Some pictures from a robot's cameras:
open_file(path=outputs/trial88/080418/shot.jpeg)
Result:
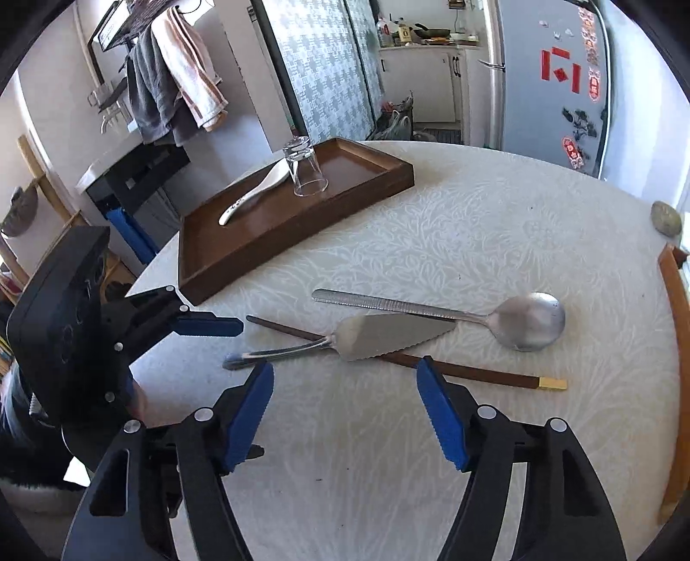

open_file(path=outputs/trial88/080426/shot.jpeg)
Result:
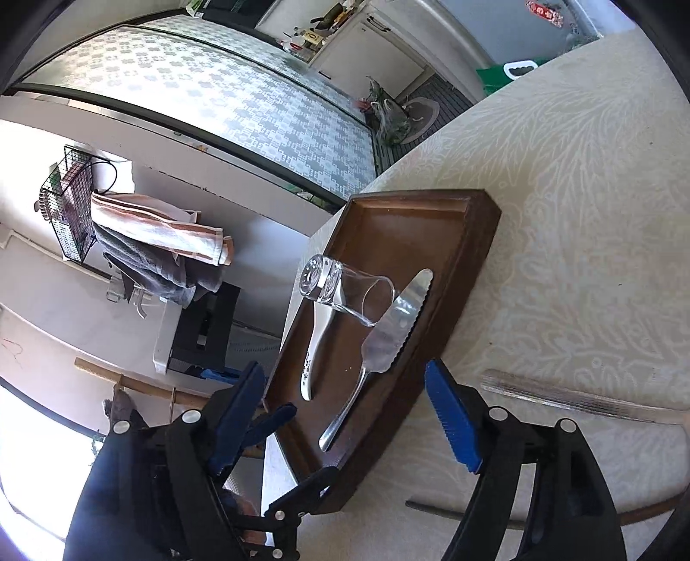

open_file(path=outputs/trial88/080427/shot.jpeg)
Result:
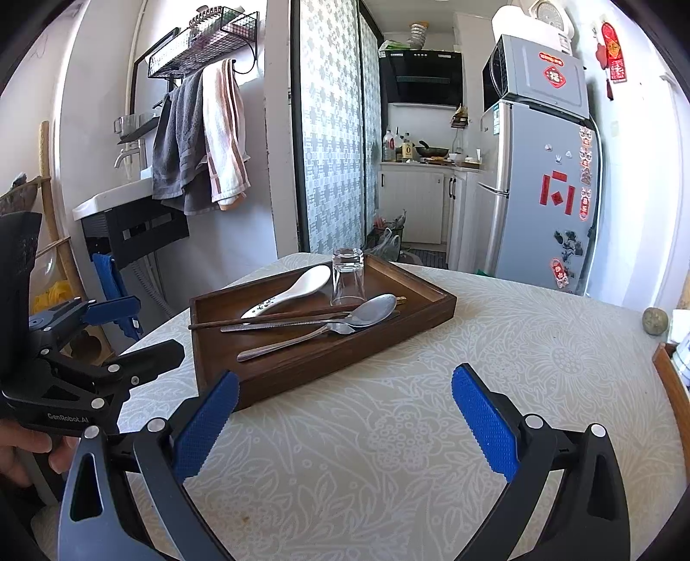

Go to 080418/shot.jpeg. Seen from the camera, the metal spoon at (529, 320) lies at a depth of 14.1 cm.
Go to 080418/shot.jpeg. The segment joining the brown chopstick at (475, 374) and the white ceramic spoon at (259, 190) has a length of 32.4 cm.
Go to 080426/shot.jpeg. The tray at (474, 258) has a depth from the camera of 15.6 cm.
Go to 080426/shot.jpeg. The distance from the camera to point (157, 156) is 48.5 cm.
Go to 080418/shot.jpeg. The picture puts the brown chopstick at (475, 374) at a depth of 14.7 cm.
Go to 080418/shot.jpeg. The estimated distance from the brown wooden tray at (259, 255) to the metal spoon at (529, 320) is 23.8 cm.
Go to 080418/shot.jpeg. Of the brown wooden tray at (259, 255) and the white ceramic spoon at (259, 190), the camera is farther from the white ceramic spoon.
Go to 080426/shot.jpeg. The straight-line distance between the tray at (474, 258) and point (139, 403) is 153.0 cm.
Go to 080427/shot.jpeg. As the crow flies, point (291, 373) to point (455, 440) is 14.1 cm.
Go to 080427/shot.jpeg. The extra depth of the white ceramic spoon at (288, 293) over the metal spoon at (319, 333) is 6.4 cm.
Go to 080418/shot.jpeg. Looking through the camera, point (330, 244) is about 25.5 cm away.
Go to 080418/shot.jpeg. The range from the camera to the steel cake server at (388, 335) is 18.0 cm.
